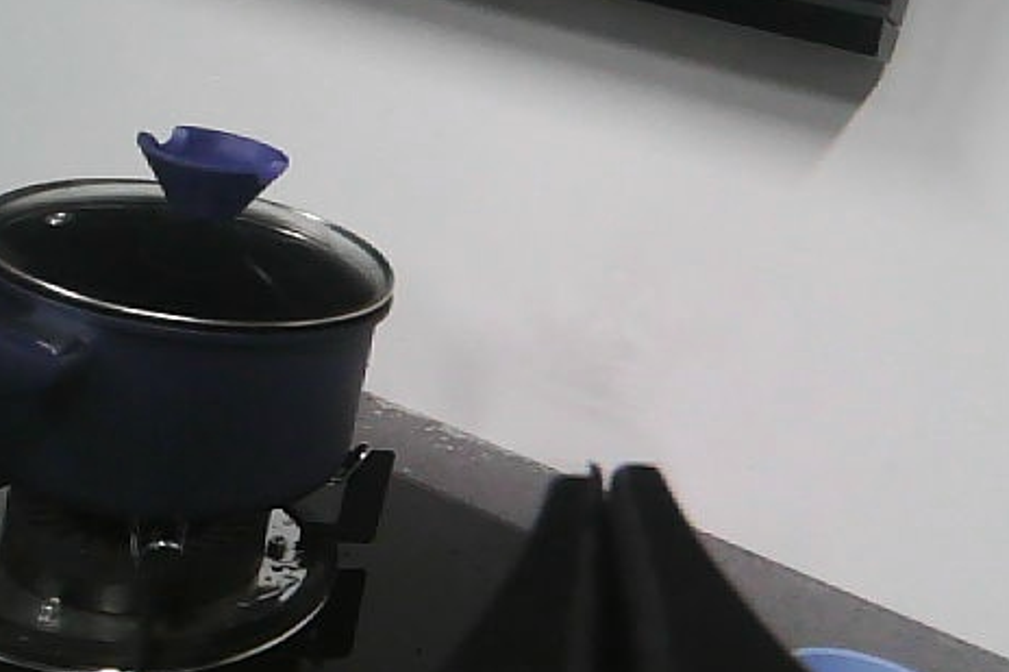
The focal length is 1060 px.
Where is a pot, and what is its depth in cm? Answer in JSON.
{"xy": [159, 353], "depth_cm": 38.6}
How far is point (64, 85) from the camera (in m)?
0.810
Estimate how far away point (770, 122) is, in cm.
62.9
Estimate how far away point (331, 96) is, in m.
0.732
